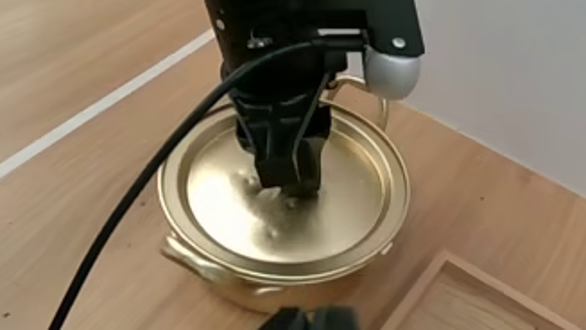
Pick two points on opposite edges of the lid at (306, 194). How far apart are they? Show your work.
Actual size ≈ 16.4 cm
Endpoints: (162, 199), (409, 191)
Size in the image = √((409 - 162)² + (199 - 191)²) = 247 px
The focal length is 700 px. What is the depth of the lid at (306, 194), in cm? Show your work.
Depth = focal length × actual size / size in the image = 700 × 16.4 / 247 = 46.5 cm
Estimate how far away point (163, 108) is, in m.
0.607
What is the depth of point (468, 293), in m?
0.508
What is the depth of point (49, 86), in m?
0.602
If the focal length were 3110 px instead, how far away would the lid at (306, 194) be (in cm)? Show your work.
Depth = focal length × actual size / size in the image = 3110 × 16.4 / 247 = 206.5 cm
